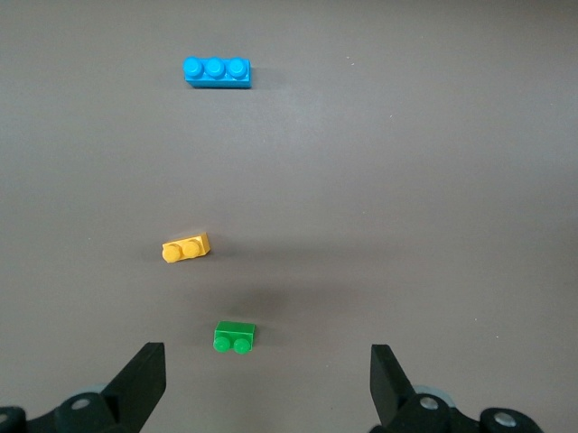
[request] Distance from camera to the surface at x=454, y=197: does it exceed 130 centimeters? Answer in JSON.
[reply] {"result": false}
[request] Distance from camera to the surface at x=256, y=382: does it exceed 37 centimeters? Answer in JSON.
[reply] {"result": true}
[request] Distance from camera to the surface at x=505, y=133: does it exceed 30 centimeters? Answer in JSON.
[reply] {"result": true}
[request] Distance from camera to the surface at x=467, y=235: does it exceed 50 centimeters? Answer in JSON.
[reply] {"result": true}
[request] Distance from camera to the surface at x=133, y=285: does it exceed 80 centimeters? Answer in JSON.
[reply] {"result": false}
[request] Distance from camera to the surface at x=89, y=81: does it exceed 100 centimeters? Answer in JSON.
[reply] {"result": false}
